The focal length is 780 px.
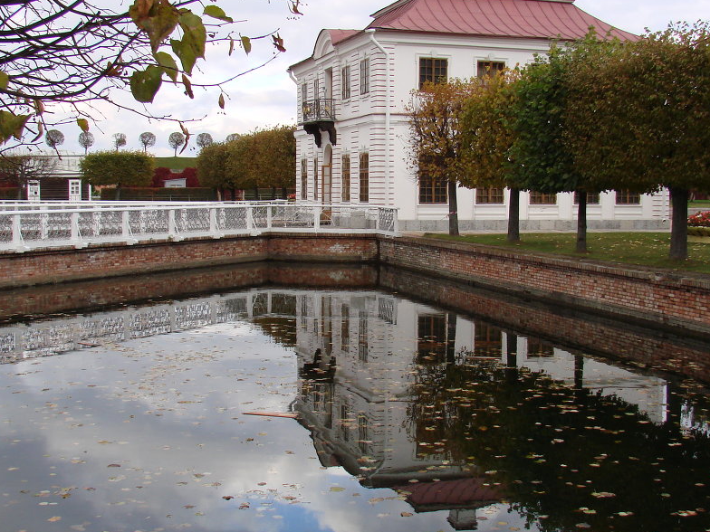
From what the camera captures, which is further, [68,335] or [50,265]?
[50,265]

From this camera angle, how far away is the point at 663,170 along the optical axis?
17.2m

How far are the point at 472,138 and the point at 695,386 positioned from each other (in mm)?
16734

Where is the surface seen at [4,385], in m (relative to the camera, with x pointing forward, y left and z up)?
(10.19, 4.58, -1.57)

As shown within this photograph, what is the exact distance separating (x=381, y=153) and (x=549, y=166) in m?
11.9

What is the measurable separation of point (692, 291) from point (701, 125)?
396cm

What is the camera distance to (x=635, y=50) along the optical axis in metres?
18.4

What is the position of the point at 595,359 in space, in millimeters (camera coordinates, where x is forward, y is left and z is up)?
(12202, -3728, -1453)

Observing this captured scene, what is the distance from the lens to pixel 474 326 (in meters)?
15.4

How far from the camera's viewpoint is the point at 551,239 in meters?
26.7

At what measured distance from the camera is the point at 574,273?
1731 centimetres

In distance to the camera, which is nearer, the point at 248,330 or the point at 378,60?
the point at 248,330

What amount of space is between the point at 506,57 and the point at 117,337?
81.3 ft

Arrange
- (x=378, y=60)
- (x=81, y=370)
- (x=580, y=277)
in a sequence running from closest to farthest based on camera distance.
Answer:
(x=81, y=370)
(x=580, y=277)
(x=378, y=60)

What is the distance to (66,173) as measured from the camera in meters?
70.6

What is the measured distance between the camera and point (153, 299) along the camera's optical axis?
19331 millimetres

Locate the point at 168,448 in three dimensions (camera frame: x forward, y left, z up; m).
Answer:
(7.68, 1.83, -1.79)

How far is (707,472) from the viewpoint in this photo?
282 inches

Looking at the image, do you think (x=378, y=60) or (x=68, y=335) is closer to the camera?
(x=68, y=335)

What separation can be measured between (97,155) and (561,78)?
50.0m

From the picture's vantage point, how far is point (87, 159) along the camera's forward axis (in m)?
63.1

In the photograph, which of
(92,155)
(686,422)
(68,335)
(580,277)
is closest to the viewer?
(686,422)

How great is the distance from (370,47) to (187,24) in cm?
3151
